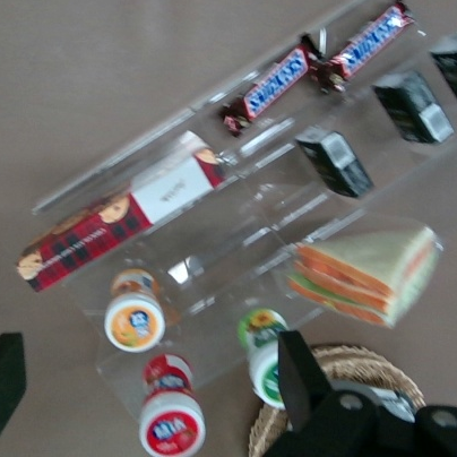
Q: The gripper tips — how far from the browner wedge sandwich seen at (365, 272)? Answer in a sentence.
A: From the fingertips, the distance to the browner wedge sandwich seen at (365, 272) comes to 9.7 inches.
